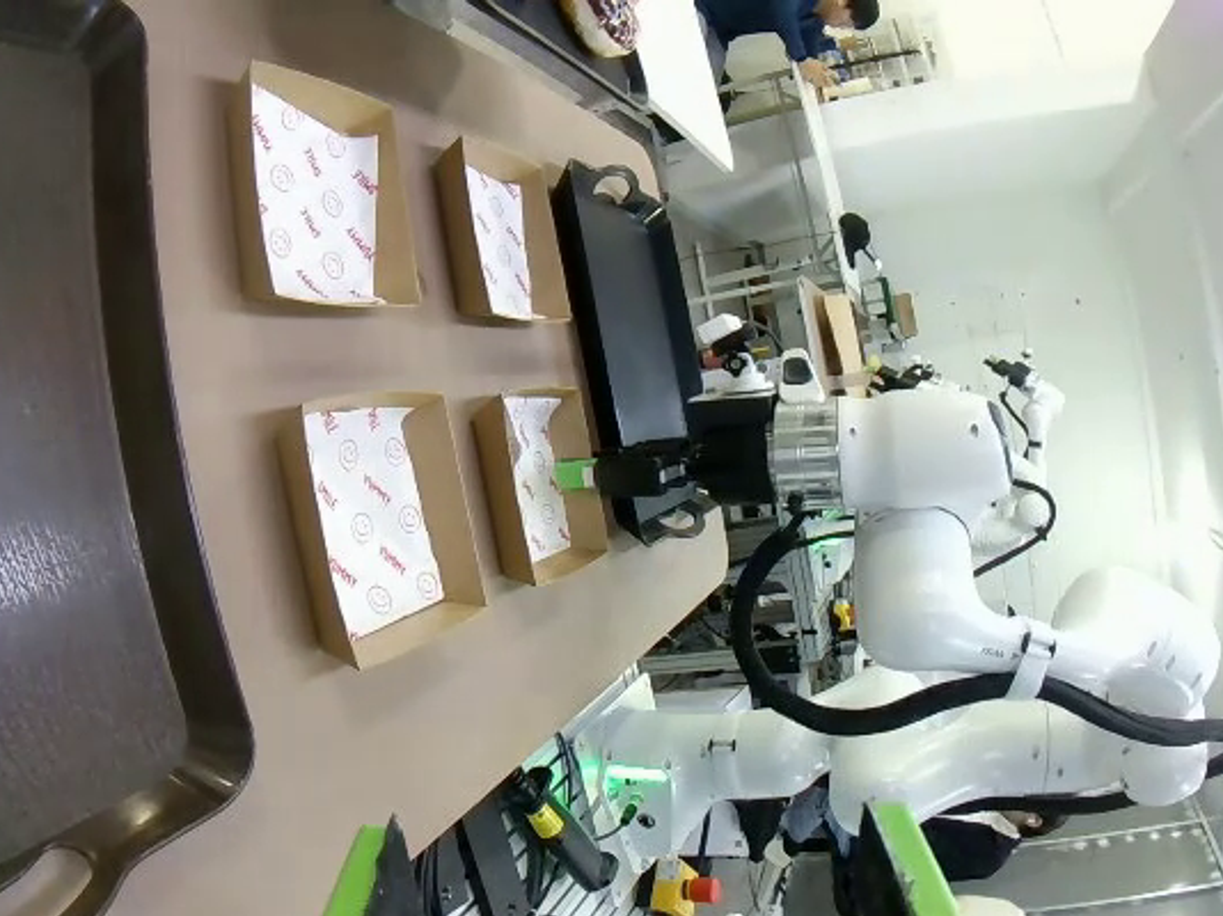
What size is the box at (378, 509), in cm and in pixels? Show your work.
Physical size ≈ 15.5 cm
Edge pixels: (356, 395), (407, 649)
Size in pixels = sqrt((407 - 356)^2 + (649 - 395)^2) = 259 px
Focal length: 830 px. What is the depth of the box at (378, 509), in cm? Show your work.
Distance = focal length * physical size / size in pixels = 830 * 15.5 / 259 = 49.7 cm
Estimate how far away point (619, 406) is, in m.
0.779
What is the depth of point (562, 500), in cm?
70.0
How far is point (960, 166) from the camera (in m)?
3.898
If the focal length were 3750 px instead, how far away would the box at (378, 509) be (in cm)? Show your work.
Distance = focal length * physical size / size in pixels = 3750 * 15.5 / 259 = 224.4 cm
